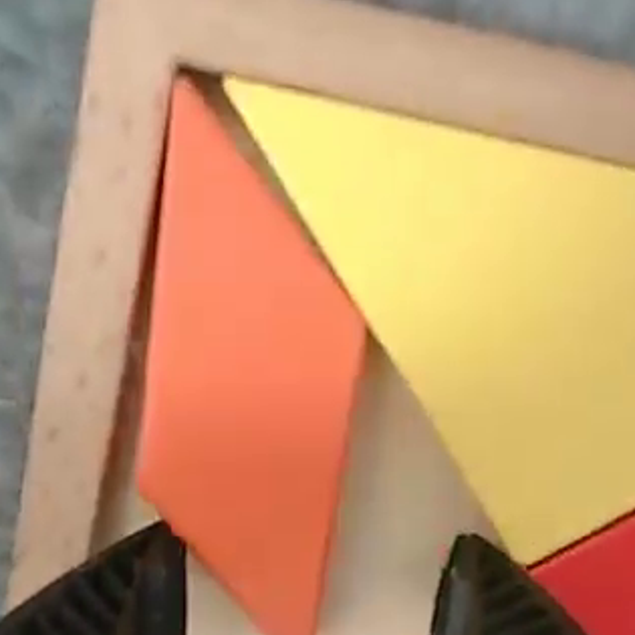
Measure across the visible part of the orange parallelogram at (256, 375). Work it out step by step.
True size ~ 2.7 cm
Edge pixels: (146, 365), (357, 385)
Apparent size = sqrt((357 - 146)**2 + (385 - 365)**2) = 212 px
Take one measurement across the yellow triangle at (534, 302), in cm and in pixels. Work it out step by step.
True size ~ 4.3 cm
Edge pixels: (487, 509), (569, 156)
Apparent size = sqrt((569 - 487)**2 + (509 - 156)**2) = 362 px
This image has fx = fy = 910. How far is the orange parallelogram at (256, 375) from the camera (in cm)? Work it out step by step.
Distance from the camera = focal length * true size / apparent size = 910 * 2.7 / 212 = 11.6 cm
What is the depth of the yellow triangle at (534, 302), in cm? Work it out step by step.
Distance from the camera = focal length * true size / apparent size = 910 * 4.3 / 362 = 10.8 cm
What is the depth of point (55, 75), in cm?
11.1
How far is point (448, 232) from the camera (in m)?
0.107
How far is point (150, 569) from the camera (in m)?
0.111
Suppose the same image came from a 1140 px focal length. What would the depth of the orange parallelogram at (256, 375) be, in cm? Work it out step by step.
Distance from the camera = focal length * true size / apparent size = 1140 * 2.7 / 212 = 14.5 cm
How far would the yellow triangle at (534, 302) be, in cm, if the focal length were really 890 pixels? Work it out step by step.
Distance from the camera = focal length * true size / apparent size = 890 * 4.3 / 362 = 10.6 cm
